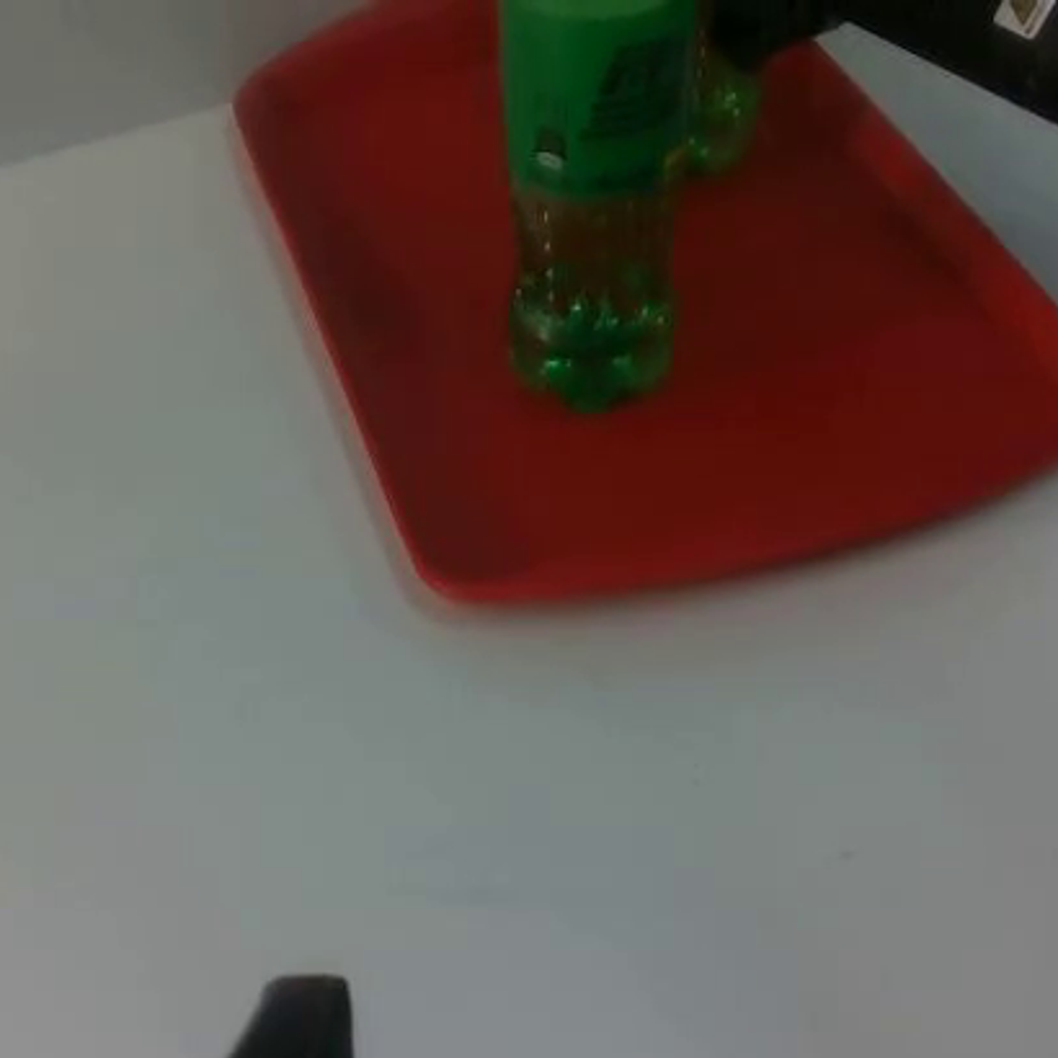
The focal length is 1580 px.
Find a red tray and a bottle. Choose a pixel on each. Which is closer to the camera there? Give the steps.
Red tray: pixel (876, 375), depth ≈ 58.2 cm
Bottle: pixel (599, 70), depth ≈ 47.4 cm
Depths: 47.4 < 58.2
Closer to the camera: bottle
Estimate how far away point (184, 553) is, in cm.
56.2
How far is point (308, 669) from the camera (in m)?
0.52
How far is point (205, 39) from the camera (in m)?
0.71
